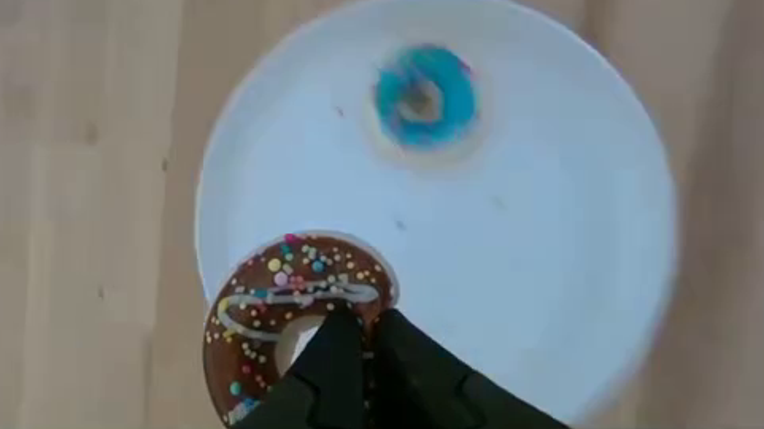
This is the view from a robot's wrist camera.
Query: Leaving out the nearer of the mini brown donut at (313, 272) and the mini blue donut at (426, 99) to the camera, is the mini brown donut at (313, 272) the one left?
Result: No.
Query: Scanning the photo from top to bottom, which of the mini blue donut at (426, 99) or the mini brown donut at (313, 272) would you reach last?
Result: The mini brown donut.
